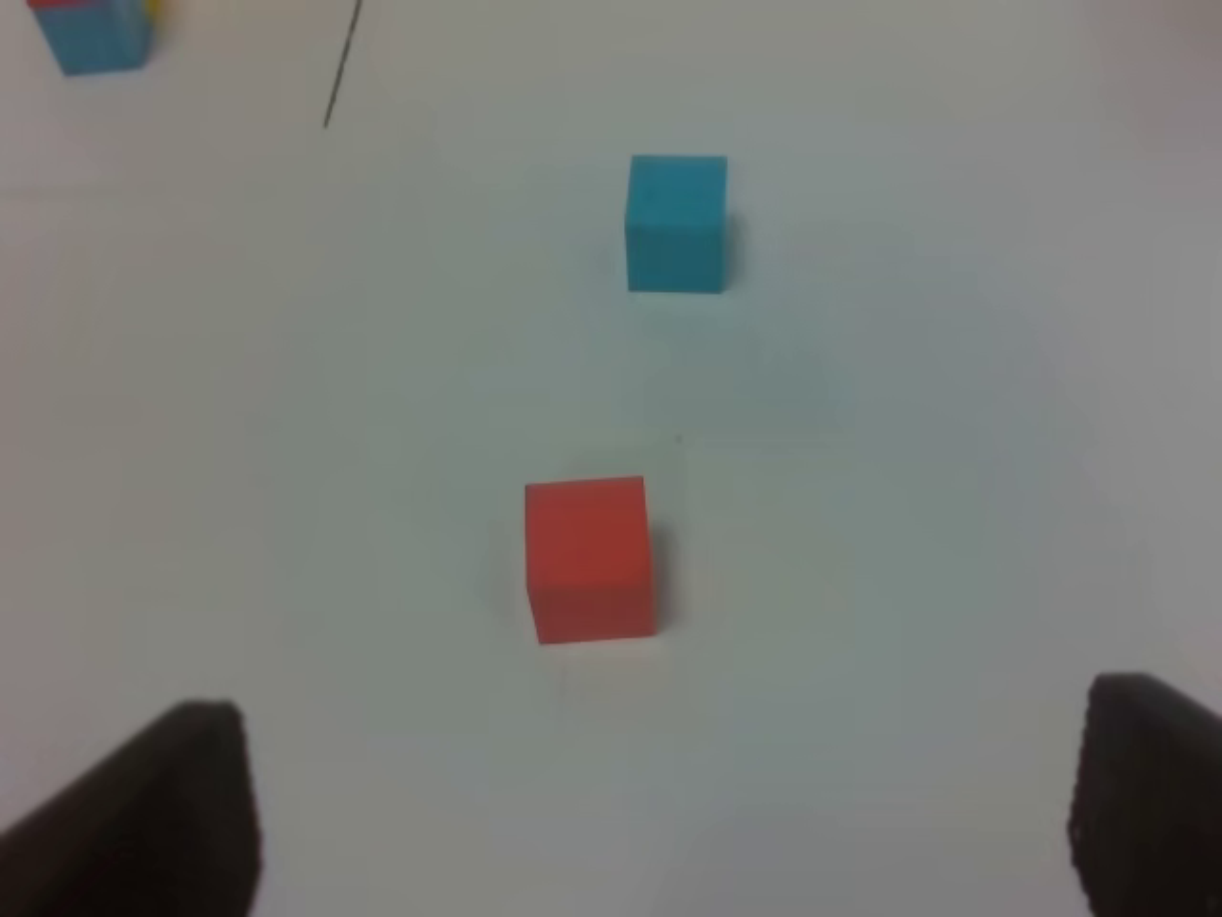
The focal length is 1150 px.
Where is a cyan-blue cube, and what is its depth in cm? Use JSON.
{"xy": [676, 224], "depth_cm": 45.7}
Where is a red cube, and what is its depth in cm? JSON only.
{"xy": [590, 556], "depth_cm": 36.5}
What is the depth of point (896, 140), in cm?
53.7
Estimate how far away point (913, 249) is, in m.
0.494
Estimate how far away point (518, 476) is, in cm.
43.5
